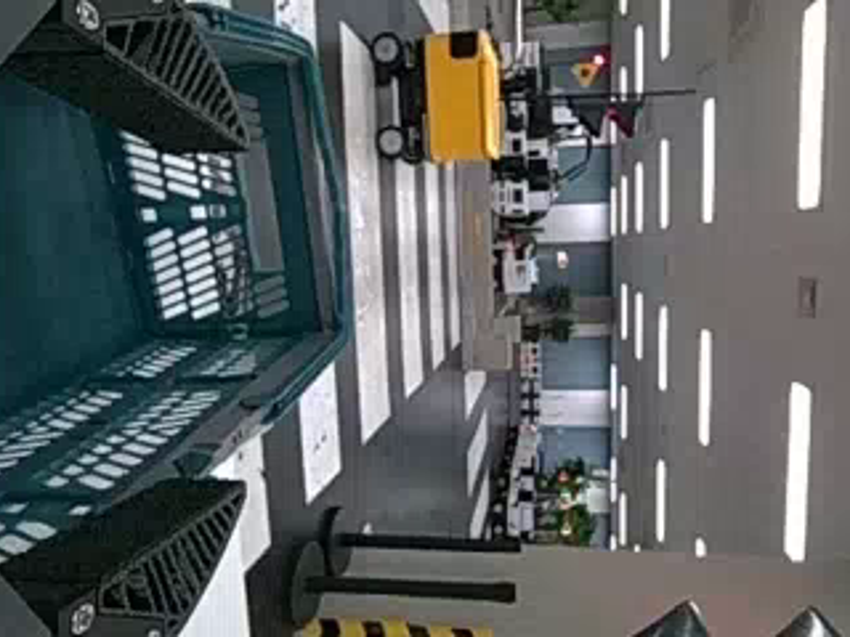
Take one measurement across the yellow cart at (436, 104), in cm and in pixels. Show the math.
Real size ≈ 69.9 cm
Endpoints: (436, 35), (436, 160)
Size in pixels = 160 - 35 = 125 px
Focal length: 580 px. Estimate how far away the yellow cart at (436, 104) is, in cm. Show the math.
Depth = focal length × real size / size in pixels = 580 × 69.9 / 125 = 324.3 cm
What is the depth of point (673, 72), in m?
7.508
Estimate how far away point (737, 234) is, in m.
5.081
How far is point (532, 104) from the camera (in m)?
9.225
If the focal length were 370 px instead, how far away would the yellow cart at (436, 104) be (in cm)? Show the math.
Depth = focal length × real size / size in pixels = 370 × 69.9 / 125 = 206.9 cm
